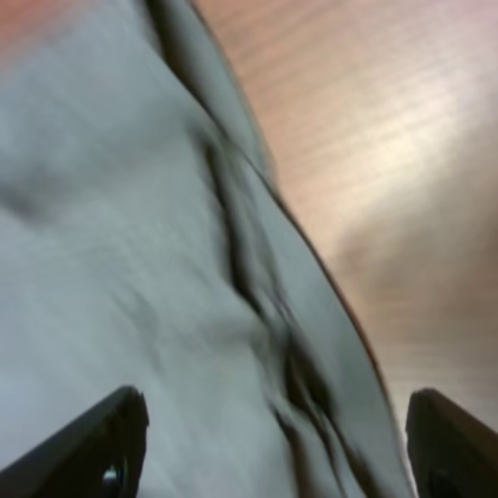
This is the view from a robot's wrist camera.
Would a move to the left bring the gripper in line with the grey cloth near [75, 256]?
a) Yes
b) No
a) Yes
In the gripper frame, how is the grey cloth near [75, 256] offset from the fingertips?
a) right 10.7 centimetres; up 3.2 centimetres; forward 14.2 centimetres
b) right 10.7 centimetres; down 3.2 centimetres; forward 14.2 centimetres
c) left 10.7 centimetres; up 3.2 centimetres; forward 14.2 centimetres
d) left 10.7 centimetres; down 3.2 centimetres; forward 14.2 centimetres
d) left 10.7 centimetres; down 3.2 centimetres; forward 14.2 centimetres
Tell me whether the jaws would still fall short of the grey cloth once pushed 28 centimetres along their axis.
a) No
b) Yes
a) No
